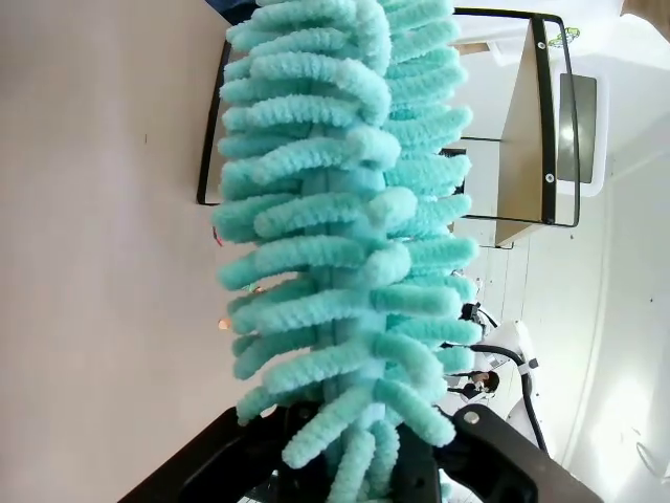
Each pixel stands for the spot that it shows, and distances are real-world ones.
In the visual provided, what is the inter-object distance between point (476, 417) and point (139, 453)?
0.340 meters

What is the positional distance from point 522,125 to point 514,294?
319.9cm

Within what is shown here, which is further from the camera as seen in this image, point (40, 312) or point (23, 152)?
point (40, 312)

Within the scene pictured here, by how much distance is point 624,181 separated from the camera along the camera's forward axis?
8.482ft

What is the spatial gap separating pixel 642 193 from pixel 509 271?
142.7 cm

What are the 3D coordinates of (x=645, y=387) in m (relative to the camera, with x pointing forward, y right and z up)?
(1.982, 2.271, -0.951)

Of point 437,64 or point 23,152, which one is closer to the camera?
point 437,64

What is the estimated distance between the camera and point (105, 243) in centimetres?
26.5

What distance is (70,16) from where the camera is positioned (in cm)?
18.6

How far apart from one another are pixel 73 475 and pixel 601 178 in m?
0.572

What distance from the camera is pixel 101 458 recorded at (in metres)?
0.254

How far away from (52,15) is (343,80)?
0.254 meters

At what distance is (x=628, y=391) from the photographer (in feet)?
7.243

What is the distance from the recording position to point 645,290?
2211mm

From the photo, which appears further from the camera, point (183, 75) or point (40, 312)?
point (183, 75)

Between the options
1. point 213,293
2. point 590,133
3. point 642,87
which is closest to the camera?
point 590,133

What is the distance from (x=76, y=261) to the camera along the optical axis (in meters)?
0.238

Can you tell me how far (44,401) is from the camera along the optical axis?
0.206m

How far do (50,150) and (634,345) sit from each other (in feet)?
11.002

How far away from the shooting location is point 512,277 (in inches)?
126.65

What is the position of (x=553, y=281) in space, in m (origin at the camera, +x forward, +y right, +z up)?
(3.079, 1.998, -0.222)

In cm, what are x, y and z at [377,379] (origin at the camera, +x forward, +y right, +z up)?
(9.5, 1.1, -3.2)

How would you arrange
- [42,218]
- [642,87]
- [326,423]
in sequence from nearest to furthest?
[326,423] → [42,218] → [642,87]
